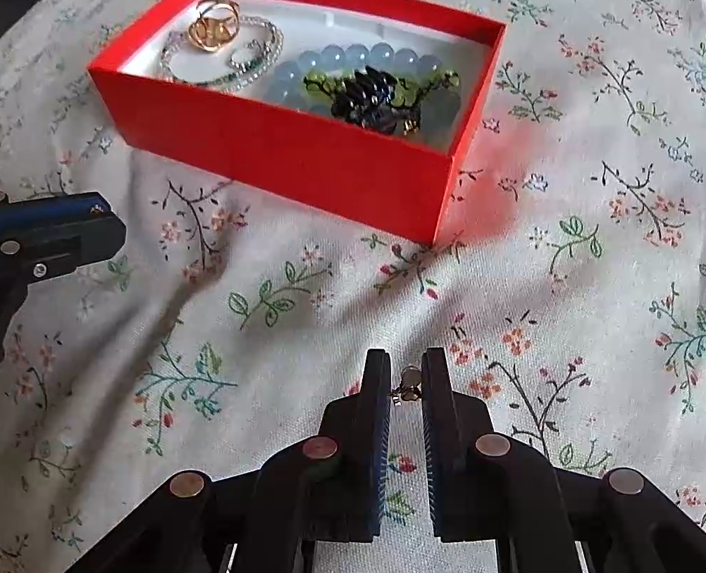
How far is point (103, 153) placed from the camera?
208 mm

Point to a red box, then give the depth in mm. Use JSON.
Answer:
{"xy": [294, 149], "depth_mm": 157}

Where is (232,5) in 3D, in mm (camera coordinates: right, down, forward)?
(-72, -153, 198)

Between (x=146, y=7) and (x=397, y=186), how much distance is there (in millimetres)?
295

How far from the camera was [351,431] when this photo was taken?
0.083 metres

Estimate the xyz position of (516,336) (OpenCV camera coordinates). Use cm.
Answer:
(6.1, 2.0, 15.4)

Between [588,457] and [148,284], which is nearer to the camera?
[588,457]

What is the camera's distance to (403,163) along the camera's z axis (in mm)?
139

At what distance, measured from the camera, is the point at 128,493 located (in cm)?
14.1

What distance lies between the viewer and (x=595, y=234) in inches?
6.60

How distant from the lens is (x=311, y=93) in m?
0.161

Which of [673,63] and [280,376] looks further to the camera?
[673,63]

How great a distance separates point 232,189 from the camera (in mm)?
192

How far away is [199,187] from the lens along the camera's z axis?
7.68 inches

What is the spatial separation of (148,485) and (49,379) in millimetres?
74

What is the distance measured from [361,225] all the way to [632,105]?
17.6 centimetres

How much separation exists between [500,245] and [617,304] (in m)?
0.056

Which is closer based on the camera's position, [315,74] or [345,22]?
[315,74]
